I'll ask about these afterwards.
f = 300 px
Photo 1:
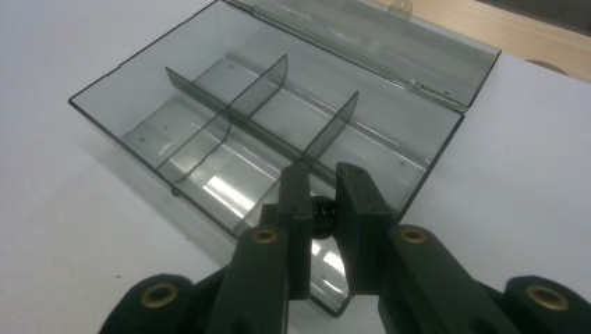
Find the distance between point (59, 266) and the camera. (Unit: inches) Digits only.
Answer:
7
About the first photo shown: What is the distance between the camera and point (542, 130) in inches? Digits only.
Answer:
8
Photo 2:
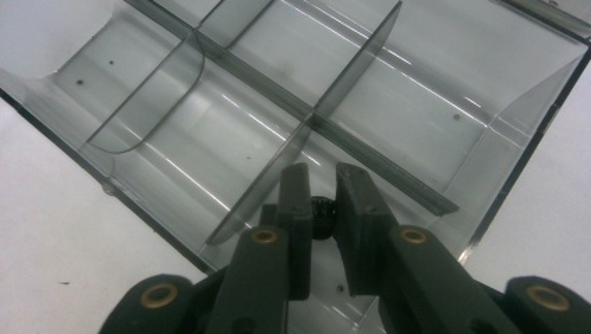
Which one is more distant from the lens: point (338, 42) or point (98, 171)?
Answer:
point (338, 42)
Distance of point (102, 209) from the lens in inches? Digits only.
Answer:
5
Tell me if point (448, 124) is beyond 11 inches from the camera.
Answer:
Nope
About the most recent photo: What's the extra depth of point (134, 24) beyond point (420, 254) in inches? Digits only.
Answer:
3
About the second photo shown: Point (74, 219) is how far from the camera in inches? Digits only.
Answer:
5
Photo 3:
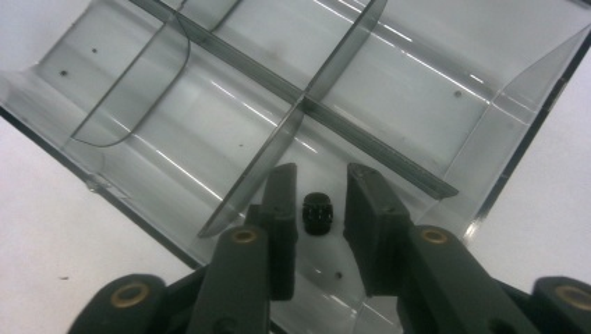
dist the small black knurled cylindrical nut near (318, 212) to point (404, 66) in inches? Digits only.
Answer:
3
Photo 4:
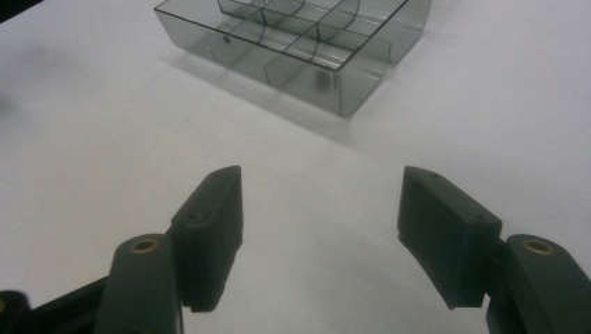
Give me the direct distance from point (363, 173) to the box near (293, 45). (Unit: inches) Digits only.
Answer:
5
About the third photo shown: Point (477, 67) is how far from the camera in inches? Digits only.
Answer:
5
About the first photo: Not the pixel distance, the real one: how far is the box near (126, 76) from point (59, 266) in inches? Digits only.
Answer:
5
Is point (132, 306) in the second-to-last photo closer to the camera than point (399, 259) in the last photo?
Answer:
Yep
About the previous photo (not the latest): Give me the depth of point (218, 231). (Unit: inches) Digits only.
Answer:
5
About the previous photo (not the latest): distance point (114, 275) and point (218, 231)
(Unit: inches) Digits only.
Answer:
2
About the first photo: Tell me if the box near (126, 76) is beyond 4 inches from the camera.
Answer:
Yep
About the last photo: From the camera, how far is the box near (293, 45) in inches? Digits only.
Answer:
10
